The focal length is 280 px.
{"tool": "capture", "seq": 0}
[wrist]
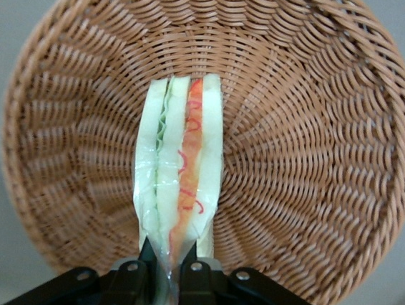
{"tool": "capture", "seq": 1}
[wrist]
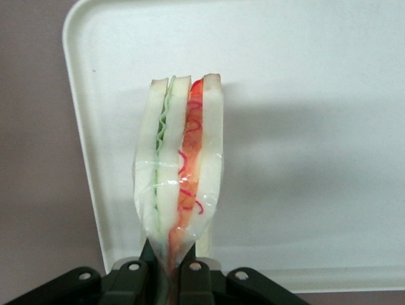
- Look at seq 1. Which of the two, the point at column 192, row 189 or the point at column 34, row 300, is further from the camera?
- The point at column 192, row 189
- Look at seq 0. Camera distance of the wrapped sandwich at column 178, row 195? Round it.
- 14 centimetres
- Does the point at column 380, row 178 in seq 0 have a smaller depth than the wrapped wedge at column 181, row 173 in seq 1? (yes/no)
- No
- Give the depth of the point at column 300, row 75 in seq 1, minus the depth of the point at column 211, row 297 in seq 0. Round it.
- 13 centimetres
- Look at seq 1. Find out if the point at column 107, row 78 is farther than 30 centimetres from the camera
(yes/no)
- No
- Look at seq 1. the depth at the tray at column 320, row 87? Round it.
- 22 centimetres
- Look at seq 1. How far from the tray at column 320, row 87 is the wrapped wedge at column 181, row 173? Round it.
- 15 centimetres
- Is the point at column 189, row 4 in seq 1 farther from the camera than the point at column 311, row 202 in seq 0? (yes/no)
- No
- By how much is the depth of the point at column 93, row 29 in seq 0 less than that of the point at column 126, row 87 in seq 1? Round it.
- 4 centimetres
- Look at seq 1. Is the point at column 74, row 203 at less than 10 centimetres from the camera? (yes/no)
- No
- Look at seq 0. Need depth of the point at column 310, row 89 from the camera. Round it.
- 22 centimetres
